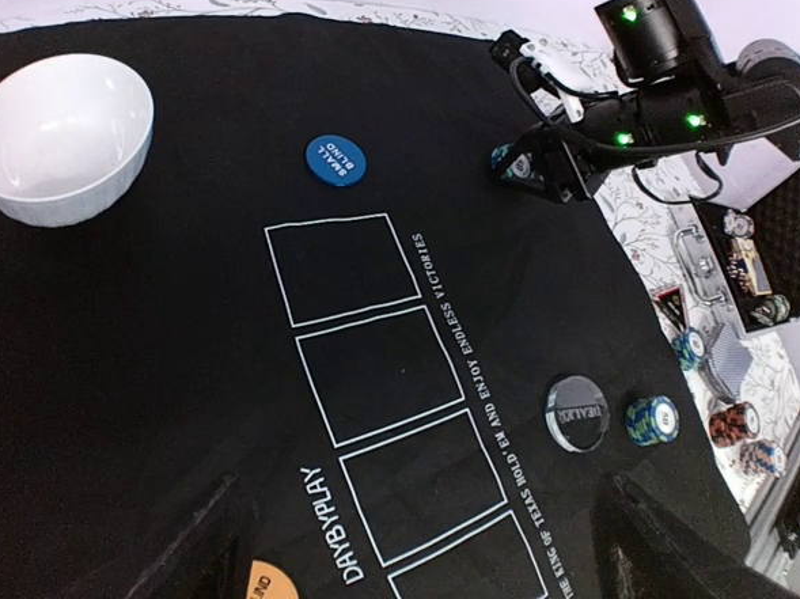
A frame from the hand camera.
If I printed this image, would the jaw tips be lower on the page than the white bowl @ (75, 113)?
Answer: Yes.
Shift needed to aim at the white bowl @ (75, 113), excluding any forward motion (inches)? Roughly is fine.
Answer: Adjust 9 inches to the left and 3 inches up.
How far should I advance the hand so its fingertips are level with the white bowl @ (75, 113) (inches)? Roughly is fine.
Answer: Close to 7 inches.
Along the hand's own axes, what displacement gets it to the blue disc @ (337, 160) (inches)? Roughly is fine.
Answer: 3 inches to the left, 0 inches up and 11 inches forward from the fingertips.
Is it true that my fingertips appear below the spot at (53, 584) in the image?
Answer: No.
